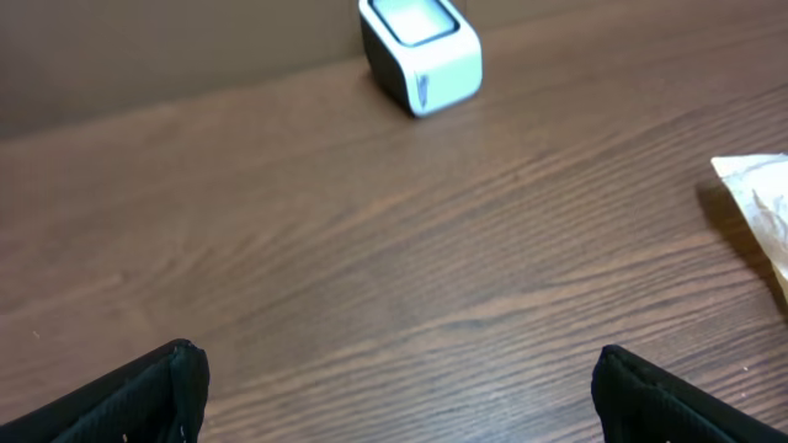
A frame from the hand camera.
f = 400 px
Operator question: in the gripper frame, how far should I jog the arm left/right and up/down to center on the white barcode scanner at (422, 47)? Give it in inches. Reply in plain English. It's 1.0 in to the right and 2.2 in up in the gripper's frame.
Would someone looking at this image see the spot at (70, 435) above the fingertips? No.
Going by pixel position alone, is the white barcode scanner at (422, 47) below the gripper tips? No.
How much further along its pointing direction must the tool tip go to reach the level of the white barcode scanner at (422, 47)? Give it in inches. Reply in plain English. Close to 13.4 in.
